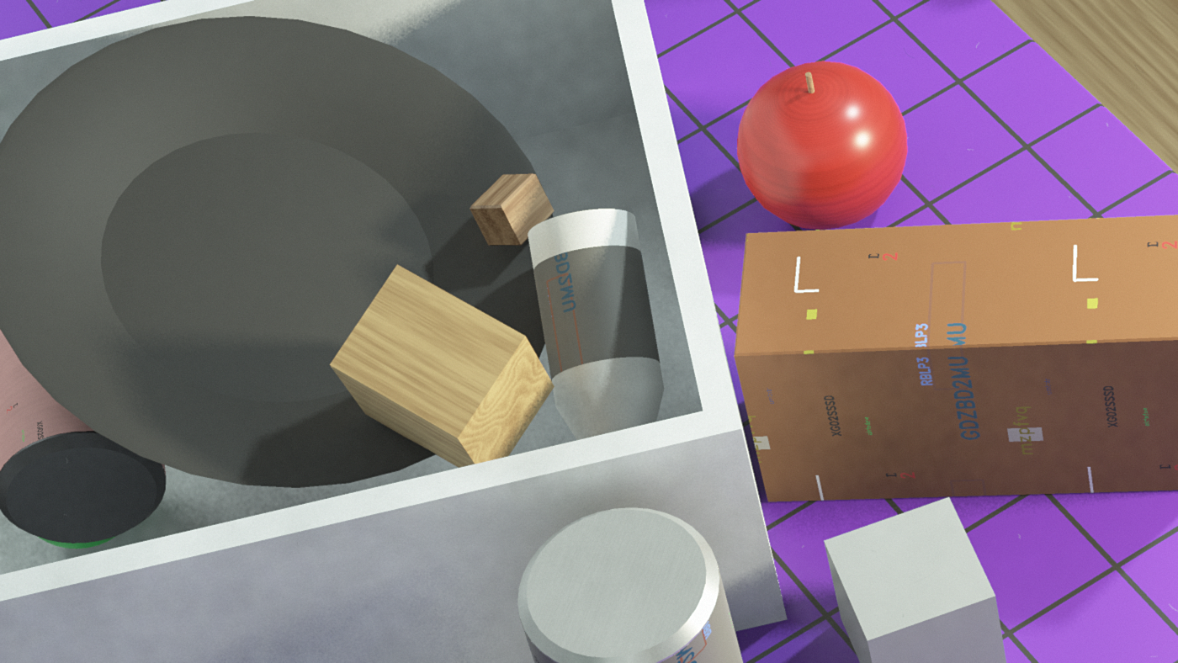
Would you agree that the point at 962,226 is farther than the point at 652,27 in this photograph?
No

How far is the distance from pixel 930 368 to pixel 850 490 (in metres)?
0.085

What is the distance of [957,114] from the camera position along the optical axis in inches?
63.97

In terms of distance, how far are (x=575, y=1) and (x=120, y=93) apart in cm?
20.5

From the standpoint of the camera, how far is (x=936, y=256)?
4.756 ft

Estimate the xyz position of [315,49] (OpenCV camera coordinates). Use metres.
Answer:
(-0.113, -0.117, 1.553)

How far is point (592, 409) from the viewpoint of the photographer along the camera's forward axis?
57.02 inches

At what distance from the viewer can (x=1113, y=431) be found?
4.751 ft

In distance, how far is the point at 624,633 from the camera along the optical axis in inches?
52.71

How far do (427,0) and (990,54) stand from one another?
0.251 metres

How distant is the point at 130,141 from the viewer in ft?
4.985

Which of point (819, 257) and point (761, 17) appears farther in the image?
point (761, 17)

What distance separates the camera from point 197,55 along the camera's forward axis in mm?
1542

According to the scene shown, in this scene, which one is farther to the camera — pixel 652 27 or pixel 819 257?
pixel 652 27

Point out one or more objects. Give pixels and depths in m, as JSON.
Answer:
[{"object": "bottle", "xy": [596, 320], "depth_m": 1.452}]

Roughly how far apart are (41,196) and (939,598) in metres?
0.391

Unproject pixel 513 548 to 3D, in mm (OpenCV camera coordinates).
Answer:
(-28, 82, 1410)

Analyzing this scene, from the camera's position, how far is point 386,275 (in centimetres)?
150.7
